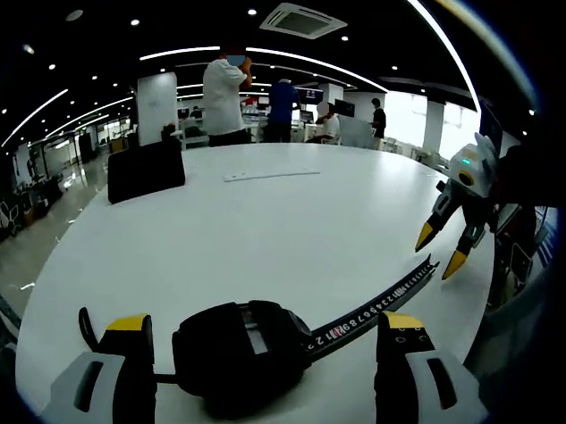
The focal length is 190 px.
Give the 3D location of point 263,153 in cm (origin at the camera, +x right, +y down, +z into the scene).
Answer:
(-7.9, -23.9, 75.5)

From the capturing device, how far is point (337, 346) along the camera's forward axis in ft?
0.441

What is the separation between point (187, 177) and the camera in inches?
19.22

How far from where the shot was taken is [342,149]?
42.28 inches

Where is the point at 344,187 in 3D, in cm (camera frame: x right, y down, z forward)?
(16.4, -6.8, 48.6)

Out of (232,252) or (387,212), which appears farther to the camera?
(387,212)

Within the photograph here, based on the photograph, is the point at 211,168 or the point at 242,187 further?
the point at 211,168

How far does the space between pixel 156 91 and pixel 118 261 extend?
5444mm

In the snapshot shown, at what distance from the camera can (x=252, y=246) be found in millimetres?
253

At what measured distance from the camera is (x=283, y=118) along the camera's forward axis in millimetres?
2472

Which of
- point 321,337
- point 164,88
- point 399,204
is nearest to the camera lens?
point 321,337

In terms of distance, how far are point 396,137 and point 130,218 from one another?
6.174 metres

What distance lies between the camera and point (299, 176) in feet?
1.738

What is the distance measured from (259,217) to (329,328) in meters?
0.217

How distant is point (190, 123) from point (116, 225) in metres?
2.862

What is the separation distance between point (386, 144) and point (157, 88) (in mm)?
6282

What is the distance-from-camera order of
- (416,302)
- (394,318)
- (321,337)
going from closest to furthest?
1. (394,318)
2. (321,337)
3. (416,302)

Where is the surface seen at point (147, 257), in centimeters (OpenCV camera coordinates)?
(-18.7, 6.1, 21.0)

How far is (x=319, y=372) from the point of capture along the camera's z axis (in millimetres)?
114

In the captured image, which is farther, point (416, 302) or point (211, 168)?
point (211, 168)

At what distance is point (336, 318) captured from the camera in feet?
0.538

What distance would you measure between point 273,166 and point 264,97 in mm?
6193

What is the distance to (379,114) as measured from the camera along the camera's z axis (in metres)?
3.517
